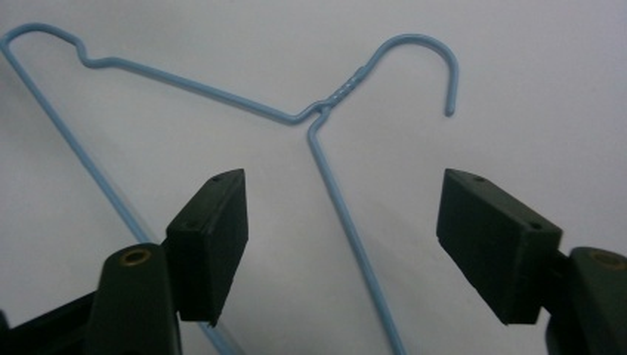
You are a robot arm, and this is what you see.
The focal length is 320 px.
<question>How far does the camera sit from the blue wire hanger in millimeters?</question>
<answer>~181 millimeters</answer>
